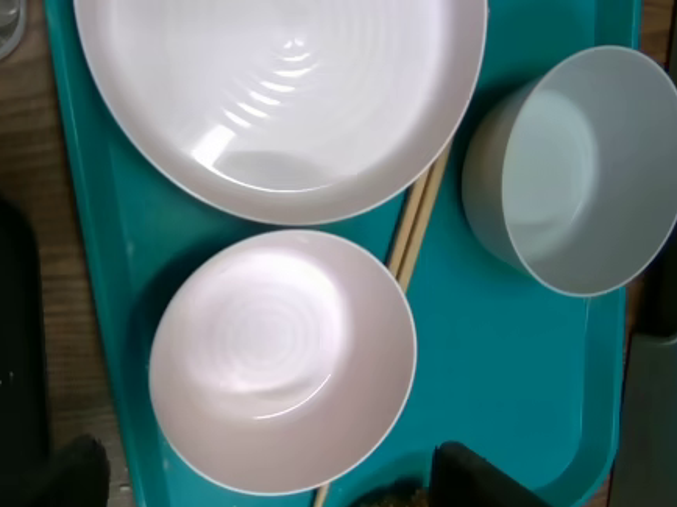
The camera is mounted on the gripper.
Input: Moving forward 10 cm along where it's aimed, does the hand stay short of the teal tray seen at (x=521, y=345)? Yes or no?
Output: Yes.
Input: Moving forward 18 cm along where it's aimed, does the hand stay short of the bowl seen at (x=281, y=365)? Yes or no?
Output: No.
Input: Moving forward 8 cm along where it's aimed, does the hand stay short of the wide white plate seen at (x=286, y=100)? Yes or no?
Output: Yes.
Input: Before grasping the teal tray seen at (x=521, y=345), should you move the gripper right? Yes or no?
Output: Yes.
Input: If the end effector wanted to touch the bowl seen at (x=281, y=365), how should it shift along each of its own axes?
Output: 0.5 cm right; 8.0 cm down; 14.3 cm forward.
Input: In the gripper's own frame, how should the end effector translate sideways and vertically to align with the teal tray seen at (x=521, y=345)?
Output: 15.4 cm right; 9.9 cm down.
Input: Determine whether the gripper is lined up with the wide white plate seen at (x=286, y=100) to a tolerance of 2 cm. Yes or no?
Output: No.
